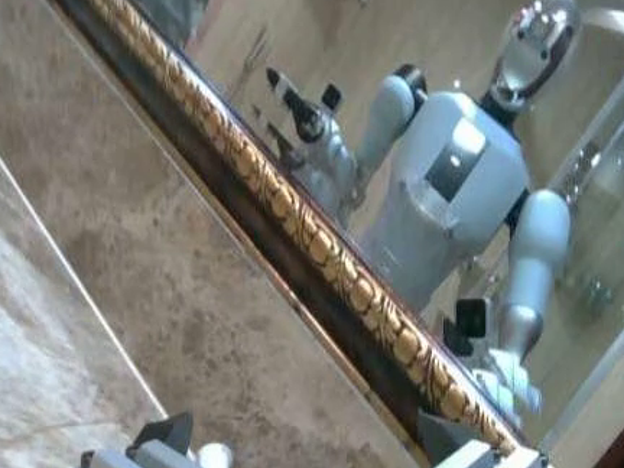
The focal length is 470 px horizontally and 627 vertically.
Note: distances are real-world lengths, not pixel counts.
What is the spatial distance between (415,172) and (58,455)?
3.216ft

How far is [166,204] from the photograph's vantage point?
39.6 cm

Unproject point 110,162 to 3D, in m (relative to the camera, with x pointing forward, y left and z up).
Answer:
(0.418, 0.182, 0.048)

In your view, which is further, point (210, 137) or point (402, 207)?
point (402, 207)

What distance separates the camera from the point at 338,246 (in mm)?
338

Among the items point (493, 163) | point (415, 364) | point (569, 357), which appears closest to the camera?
point (415, 364)

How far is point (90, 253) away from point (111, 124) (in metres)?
0.09

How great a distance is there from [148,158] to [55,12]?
0.544ft

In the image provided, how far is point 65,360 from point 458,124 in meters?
0.98

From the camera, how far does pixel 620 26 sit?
2.01 meters

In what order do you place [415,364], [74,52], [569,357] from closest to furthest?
[415,364], [74,52], [569,357]

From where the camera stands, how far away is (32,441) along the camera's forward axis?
26.7 centimetres

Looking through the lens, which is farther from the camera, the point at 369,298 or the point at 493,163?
the point at 493,163

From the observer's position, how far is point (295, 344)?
0.35 metres

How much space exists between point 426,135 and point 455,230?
18.6 centimetres

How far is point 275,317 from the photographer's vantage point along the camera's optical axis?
0.36 metres

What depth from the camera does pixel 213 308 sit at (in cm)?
37.3

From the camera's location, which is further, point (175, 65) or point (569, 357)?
point (569, 357)

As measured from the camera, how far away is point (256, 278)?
1.195 ft

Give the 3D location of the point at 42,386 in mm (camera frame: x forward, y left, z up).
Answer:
(301, 181, -76)

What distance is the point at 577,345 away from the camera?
6.415 ft

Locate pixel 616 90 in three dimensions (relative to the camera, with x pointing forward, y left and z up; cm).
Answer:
(203.6, -124.0, 43.7)
